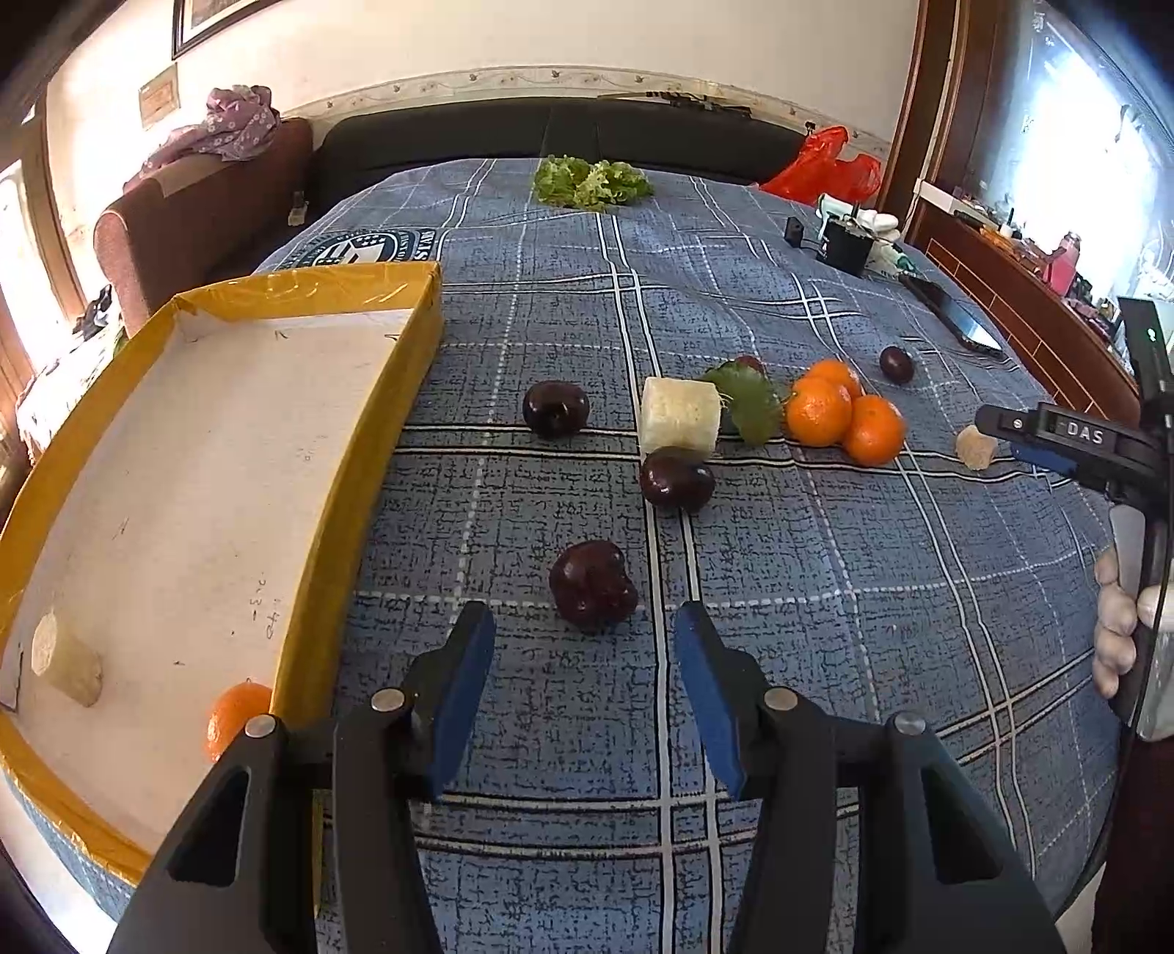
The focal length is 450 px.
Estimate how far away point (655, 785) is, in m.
0.115
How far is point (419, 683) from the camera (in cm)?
7.6
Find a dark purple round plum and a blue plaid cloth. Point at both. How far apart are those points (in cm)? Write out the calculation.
Dark purple round plum: at (593, 591), depth ≈ 13.8 cm
Blue plaid cloth: at (927, 584), depth ≈ 16.5 cm
Difference across the image ≈ 15.9 cm
Depth difference = 16.5 - 13.8 = 2.7 cm
Distance = √(difference across the image² + depth difference²) = √(15.9² + 2.7²) = 16.1 cm
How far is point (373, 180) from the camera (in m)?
1.134
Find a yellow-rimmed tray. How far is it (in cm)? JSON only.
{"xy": [202, 588], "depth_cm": 13.2}
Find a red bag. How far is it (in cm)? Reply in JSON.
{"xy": [817, 173], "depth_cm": 85.6}
